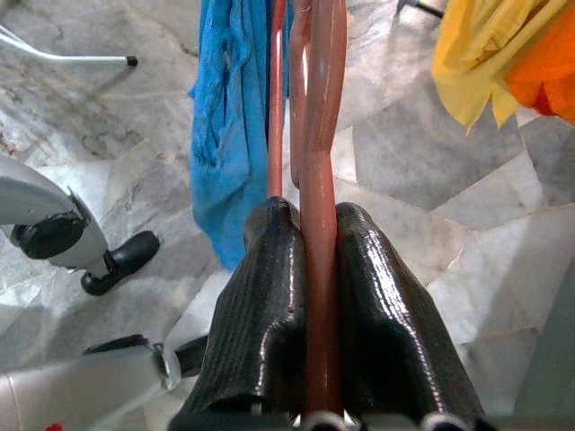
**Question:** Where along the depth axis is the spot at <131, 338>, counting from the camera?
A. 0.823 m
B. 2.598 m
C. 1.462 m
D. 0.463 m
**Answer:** D

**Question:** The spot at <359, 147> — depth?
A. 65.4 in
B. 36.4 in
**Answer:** B

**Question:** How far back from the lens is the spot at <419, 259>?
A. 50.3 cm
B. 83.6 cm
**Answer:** B

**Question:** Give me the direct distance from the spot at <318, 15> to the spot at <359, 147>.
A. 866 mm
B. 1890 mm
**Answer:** A

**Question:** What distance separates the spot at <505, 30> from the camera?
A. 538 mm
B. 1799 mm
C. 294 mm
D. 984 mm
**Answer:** A

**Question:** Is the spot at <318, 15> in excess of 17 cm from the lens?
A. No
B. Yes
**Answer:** A

